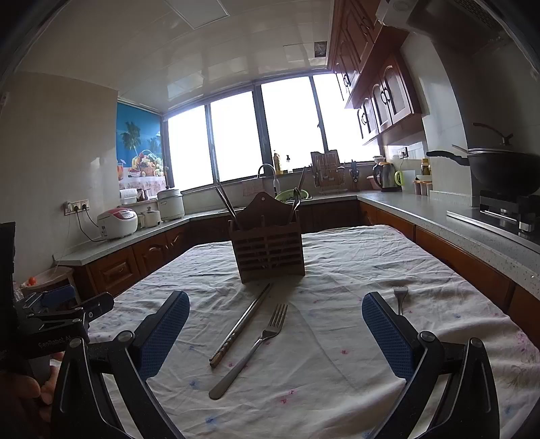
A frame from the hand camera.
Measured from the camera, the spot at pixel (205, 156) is 238 centimeters away.
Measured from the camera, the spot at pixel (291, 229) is 42 centimeters away.
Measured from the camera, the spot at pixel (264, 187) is 212 centimeters away.
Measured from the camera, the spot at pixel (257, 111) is 215 centimeters away.
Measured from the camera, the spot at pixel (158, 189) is 228 centimeters away.
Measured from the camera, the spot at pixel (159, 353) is 7 centimeters away.
